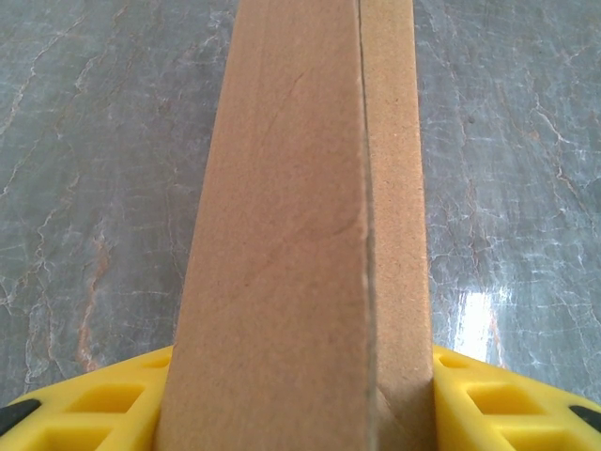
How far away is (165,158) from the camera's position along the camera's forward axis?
0.28 meters

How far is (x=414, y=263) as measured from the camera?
0.242ft

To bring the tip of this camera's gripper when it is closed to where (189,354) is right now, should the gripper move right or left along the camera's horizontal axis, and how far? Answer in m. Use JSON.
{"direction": "left", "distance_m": 0.022}

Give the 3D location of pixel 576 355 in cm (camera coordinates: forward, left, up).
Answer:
(25.2, -19.3, -8.9)

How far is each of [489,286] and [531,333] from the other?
41mm

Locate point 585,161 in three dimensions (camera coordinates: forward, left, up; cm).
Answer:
(33.5, -26.5, 6.0)

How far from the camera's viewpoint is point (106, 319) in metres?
0.22

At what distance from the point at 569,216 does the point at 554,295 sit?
77 millimetres

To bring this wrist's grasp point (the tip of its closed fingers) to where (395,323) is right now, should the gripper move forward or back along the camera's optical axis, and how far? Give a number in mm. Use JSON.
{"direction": "back", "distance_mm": 24}

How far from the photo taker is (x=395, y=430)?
2.51 inches

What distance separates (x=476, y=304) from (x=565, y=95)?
264mm

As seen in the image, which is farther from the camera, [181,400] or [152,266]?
[152,266]

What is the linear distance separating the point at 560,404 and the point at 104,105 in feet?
1.07

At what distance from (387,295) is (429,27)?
0.41 meters

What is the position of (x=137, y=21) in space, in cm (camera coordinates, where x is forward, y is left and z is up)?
(33.6, 14.6, 18.9)

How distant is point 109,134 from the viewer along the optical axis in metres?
0.28

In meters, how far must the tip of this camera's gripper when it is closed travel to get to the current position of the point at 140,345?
0.16

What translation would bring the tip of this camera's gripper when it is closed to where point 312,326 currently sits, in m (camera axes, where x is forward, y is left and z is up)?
(-0.036, -0.001, 0.019)

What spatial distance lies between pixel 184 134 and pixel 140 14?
0.15 metres

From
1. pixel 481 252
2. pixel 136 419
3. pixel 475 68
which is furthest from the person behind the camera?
pixel 475 68

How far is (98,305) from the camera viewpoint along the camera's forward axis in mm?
225

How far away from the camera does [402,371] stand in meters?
0.07

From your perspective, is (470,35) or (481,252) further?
(470,35)

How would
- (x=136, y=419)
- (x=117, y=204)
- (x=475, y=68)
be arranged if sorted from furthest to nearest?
(x=475, y=68)
(x=117, y=204)
(x=136, y=419)

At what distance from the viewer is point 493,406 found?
0.07 meters

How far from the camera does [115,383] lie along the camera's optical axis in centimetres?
7.1

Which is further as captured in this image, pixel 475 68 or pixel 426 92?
pixel 475 68
